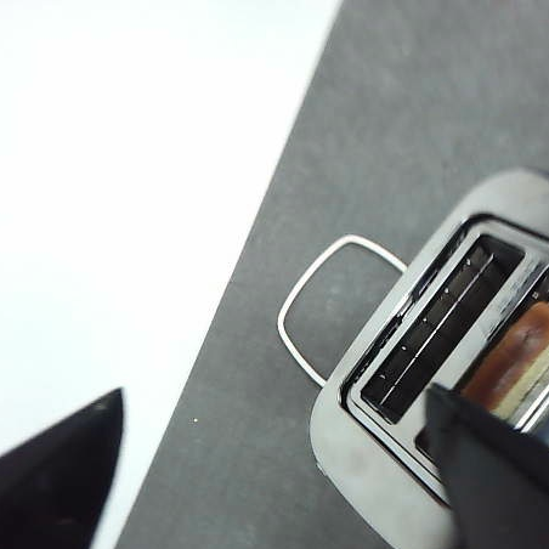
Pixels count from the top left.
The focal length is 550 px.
the toaster from gripper fingertips: 28.5 cm
the slice side relative to gripper (left/right): right
